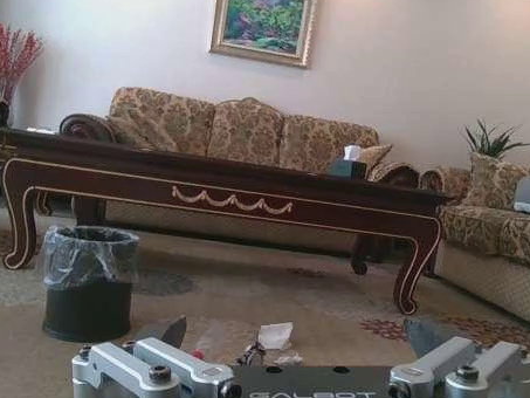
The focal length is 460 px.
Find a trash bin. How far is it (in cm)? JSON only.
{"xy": [88, 263], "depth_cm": 112.5}
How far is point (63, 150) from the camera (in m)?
1.640
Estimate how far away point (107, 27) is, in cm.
354.3
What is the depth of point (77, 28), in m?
3.523
